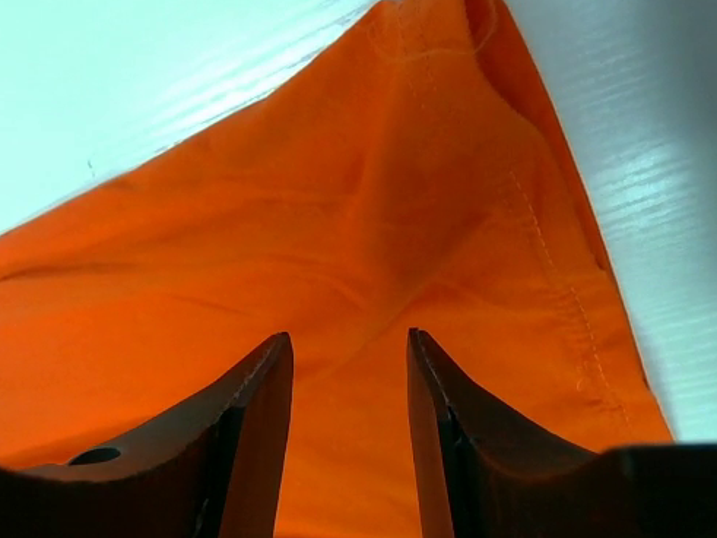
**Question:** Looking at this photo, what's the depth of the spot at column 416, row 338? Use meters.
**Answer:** 0.139 meters

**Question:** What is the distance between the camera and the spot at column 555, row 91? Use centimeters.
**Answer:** 15.8 centimeters

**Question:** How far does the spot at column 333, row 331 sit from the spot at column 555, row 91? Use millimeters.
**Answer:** 110 millimeters

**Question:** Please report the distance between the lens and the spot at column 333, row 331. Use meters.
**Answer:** 0.213 meters

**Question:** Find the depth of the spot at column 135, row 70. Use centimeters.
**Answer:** 18.2 centimeters

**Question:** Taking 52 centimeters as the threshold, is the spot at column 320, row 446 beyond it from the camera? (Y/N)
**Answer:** N

